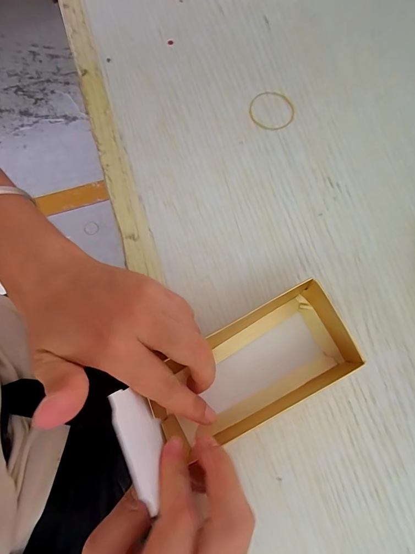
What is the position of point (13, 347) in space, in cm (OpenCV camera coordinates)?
(-19.8, 7.2, 31.5)

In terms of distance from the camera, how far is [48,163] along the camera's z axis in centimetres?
104.3

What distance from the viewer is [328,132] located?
0.24 m

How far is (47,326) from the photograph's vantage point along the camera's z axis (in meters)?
0.16

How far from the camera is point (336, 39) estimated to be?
264 mm

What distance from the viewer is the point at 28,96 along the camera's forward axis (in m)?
1.08

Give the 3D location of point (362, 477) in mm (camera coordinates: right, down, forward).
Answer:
(94, 122, 187)

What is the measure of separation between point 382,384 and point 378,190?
0.14 m

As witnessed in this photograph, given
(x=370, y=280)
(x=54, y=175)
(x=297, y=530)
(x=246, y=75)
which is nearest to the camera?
(x=297, y=530)

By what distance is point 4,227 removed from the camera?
19.8 centimetres

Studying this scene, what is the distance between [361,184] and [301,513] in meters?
0.23

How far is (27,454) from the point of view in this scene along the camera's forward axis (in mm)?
278

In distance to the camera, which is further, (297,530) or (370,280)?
(370,280)

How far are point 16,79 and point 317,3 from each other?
1224 mm

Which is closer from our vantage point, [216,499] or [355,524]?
[216,499]

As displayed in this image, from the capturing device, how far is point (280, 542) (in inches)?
7.14

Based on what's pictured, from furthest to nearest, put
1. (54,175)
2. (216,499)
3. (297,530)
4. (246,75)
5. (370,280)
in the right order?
(54,175) > (246,75) > (370,280) > (297,530) > (216,499)

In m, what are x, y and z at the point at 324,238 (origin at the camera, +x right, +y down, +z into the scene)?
(0.085, -0.028, 0.223)

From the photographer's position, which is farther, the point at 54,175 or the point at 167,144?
the point at 54,175

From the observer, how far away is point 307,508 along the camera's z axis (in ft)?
0.60

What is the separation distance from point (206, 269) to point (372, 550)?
196 mm

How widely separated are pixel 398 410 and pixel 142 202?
22.5cm

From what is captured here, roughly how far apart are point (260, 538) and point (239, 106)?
300 millimetres
